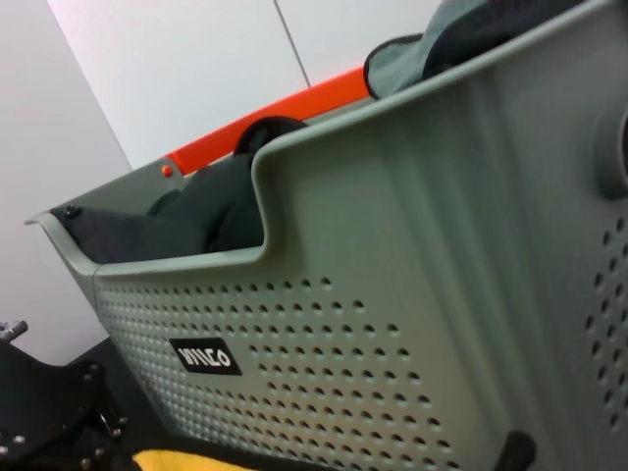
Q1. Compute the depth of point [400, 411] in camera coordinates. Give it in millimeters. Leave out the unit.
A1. 227

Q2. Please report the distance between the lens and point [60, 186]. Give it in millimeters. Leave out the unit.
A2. 744

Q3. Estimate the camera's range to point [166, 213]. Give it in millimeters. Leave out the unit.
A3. 355

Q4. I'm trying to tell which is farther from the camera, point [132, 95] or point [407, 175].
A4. point [132, 95]

